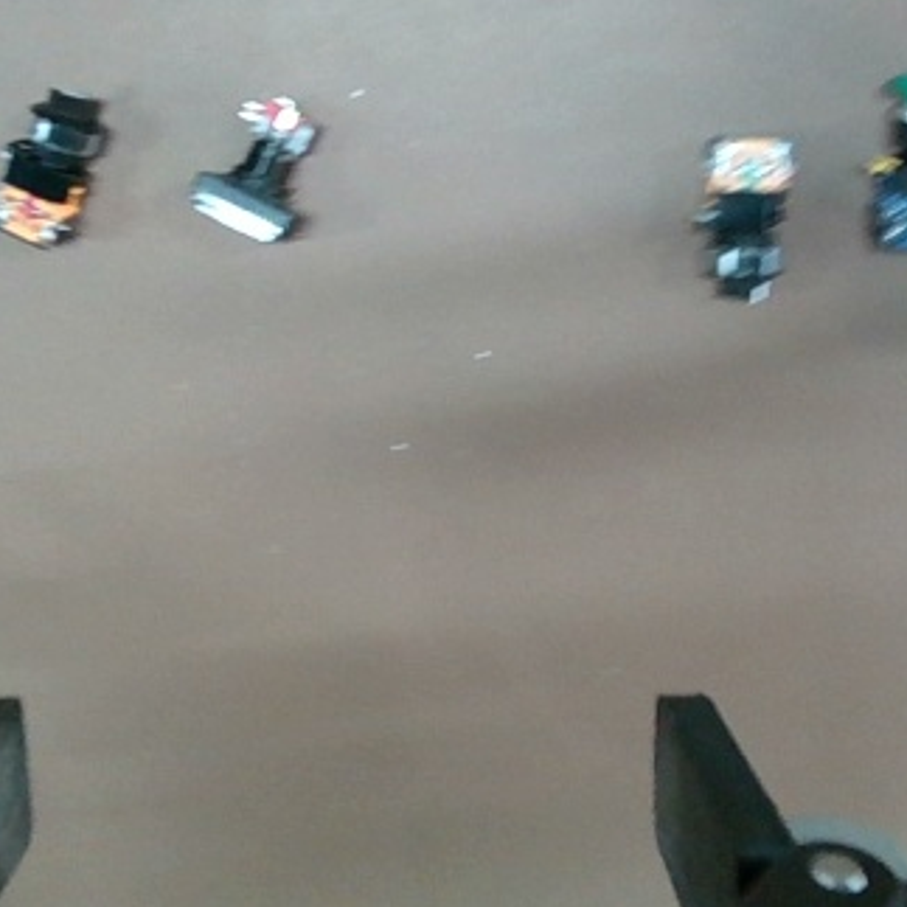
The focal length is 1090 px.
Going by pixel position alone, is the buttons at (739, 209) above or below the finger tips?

Above.

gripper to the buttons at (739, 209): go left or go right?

Right.

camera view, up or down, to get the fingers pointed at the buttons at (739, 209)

Up.

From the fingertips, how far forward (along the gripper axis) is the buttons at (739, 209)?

About 35.7 cm.

